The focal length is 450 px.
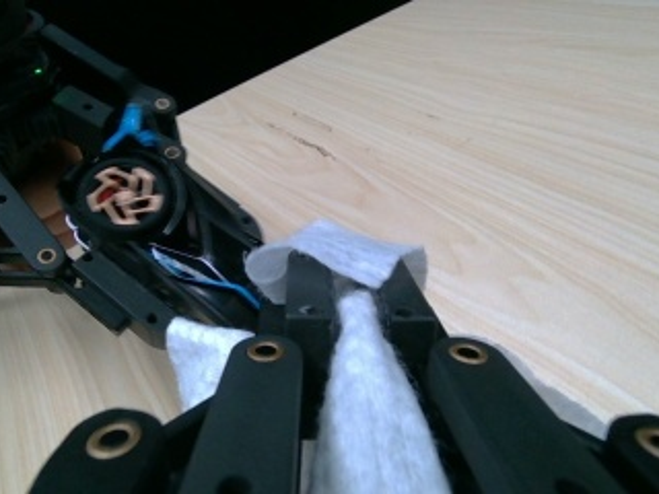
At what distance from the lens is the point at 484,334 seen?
19.9cm

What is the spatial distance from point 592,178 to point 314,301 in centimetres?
23.5

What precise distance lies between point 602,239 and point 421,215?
0.089 meters

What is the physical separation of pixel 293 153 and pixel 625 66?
24.8cm

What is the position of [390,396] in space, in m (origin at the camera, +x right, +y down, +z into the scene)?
(0.009, 0.023, 0.071)

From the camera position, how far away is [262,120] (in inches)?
15.60

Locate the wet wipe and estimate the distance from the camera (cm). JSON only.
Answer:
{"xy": [344, 340], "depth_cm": 8.3}

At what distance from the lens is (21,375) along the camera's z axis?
229 mm

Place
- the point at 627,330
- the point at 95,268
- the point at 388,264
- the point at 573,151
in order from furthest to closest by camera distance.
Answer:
the point at 573,151 > the point at 627,330 > the point at 95,268 > the point at 388,264

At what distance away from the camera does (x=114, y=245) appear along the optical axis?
139 millimetres

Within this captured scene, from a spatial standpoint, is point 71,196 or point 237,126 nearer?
point 71,196

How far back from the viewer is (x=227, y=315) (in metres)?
0.139

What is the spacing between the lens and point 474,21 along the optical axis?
0.462 metres

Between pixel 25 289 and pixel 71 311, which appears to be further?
pixel 25 289

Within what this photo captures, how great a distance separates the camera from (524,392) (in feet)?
0.208

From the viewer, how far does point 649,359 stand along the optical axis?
17.8 centimetres

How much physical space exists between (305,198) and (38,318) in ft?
0.603

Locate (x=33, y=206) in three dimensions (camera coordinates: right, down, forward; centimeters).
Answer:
(-11.8, -1.6, 16.9)
